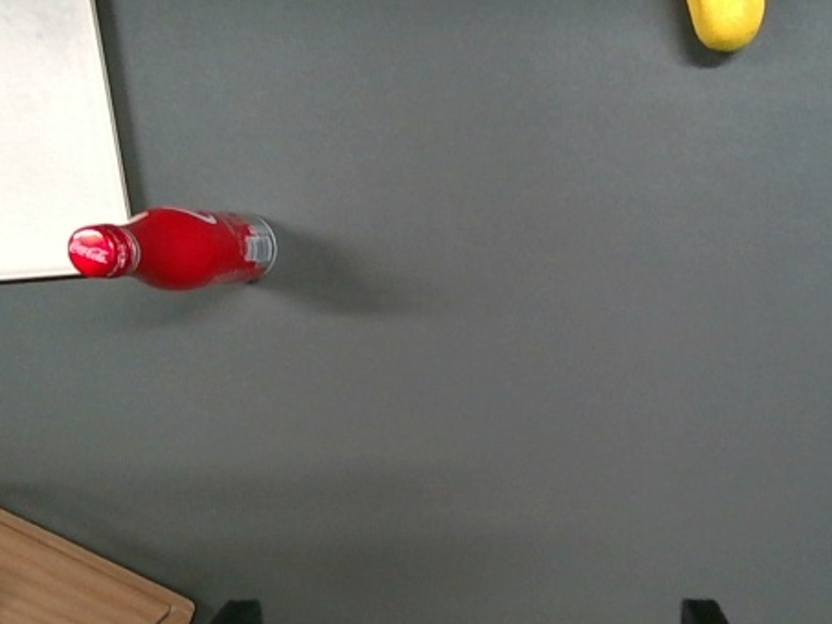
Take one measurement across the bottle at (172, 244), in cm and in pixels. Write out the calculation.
Physical span ≈ 4.9 cm
Edge pixels: (168, 289), (176, 209)
Span in the image = √((176 - 168)² + (289 - 209)²) = 80 px
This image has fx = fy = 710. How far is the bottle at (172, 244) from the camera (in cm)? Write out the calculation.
Distance = focal length · physical span / span in the image = 710 · 4.9 / 80 = 43.5 cm
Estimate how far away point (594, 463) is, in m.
0.56
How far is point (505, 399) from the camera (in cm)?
55.0
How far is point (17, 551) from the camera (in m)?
0.54
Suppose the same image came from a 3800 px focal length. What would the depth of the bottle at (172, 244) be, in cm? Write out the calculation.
Distance = focal length · physical span / span in the image = 3800 · 4.9 / 80 = 232.8 cm
